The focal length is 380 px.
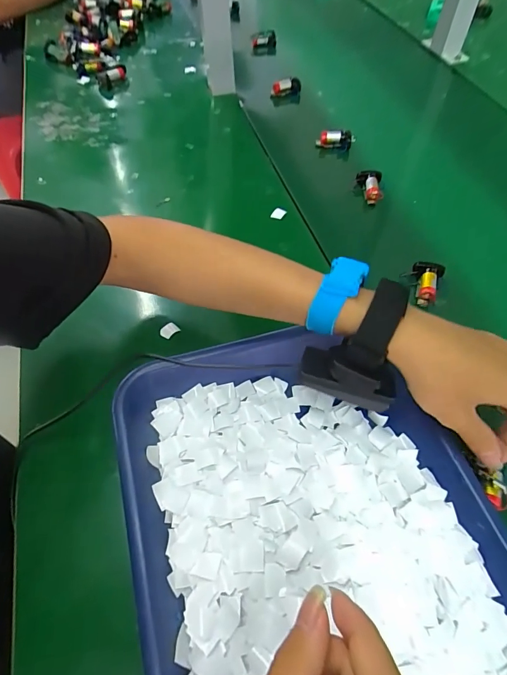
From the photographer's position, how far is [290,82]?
661mm

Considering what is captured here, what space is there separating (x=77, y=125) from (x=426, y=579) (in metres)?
0.711

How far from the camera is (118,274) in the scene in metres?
0.308

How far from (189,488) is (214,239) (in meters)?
0.193

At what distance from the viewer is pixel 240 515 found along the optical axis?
0.940 feet

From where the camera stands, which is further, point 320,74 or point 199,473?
point 320,74

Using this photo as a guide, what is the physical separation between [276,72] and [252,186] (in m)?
0.483

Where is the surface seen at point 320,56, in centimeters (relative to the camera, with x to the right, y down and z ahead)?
(14.0, -58.8, 80.0)

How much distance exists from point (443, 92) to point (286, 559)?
0.792 meters

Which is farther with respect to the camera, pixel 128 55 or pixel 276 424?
pixel 128 55

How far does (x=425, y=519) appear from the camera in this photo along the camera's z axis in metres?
0.282

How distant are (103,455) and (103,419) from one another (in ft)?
0.103

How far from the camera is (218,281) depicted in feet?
0.958

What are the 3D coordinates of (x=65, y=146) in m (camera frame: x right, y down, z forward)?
(-0.284, -0.289, 0.579)

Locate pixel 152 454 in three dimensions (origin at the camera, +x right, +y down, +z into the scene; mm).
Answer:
(-81, 94, 307)

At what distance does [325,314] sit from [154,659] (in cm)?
23.4

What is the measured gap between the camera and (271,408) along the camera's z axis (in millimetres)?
343

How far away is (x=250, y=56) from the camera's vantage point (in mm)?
808

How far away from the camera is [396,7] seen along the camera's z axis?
0.911m

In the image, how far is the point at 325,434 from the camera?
330 millimetres

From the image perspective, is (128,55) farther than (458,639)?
Yes
